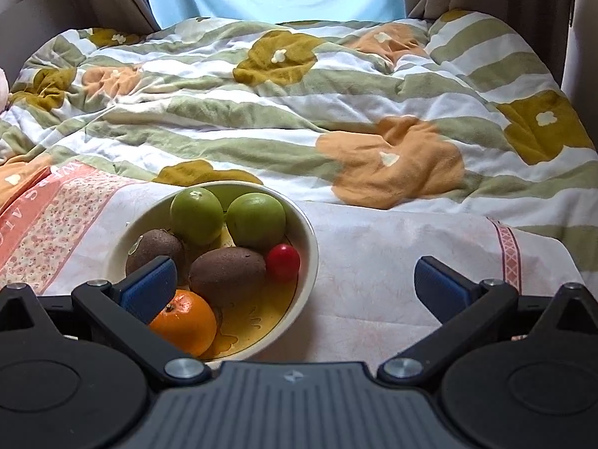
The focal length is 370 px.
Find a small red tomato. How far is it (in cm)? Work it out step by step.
Position in the image: (282, 262)
Edges: (283, 244), (283, 282)
Span in the image = 282 − 244 = 38 px
True span ≈ 3.2 cm
Distance = focal length × true span / span in the image = 370 × 3.2 / 38 = 31.2 cm
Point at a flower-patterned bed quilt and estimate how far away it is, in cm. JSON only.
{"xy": [413, 115], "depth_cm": 75.1}
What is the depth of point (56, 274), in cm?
35.5
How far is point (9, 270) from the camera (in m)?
0.364
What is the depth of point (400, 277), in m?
0.304
